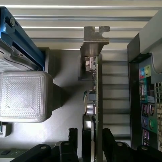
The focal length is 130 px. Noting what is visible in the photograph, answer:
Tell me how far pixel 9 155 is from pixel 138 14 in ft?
0.992

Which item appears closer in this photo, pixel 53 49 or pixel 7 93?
pixel 7 93

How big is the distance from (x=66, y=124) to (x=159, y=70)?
14.7 cm

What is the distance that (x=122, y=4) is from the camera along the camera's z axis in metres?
0.237

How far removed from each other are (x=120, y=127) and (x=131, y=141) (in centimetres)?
2.5

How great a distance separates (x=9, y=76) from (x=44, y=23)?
19.0 cm

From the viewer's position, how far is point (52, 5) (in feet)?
0.777

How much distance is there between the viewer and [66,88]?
212 millimetres

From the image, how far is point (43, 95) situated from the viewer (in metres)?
0.071

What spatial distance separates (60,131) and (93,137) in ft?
0.302

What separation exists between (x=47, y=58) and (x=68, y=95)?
0.220ft

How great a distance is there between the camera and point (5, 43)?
0.100m

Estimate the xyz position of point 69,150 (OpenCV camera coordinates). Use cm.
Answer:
(-0.8, 4.7, 8.9)

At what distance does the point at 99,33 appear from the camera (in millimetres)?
97

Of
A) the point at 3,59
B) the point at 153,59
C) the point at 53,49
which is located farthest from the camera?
the point at 53,49

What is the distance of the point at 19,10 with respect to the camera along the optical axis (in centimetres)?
23.5

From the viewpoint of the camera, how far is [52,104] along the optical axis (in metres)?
0.084

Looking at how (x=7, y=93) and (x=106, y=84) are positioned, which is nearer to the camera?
(x=7, y=93)

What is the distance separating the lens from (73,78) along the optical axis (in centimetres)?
21.4

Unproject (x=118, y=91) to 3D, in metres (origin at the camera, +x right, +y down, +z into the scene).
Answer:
(0.061, 0.018, 0.217)

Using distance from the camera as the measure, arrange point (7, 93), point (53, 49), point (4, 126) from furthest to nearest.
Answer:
point (53, 49) → point (4, 126) → point (7, 93)

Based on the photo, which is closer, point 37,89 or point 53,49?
point 37,89

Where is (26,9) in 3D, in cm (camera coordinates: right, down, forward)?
(-9.8, -12.8, 23.6)
